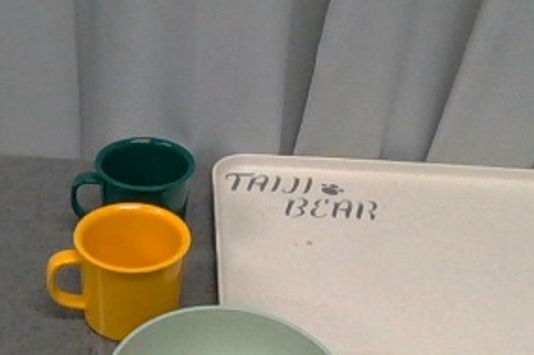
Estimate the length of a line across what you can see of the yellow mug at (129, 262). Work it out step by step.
Real size ≈ 9.1 cm
Edge pixels: (87, 318), (168, 212)
Size in pixels = √((168 - 87)² + (318 - 212)²) = 133 px
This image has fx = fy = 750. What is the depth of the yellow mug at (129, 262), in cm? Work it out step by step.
Depth = focal length · real size / size in pixels = 750 · 9.1 / 133 = 51.3 cm
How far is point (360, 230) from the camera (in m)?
0.642
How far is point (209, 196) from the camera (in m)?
0.683
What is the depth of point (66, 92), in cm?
68.9
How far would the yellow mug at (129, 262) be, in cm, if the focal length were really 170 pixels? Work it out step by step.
Depth = focal length · real size / size in pixels = 170 · 9.1 / 133 = 11.6 cm
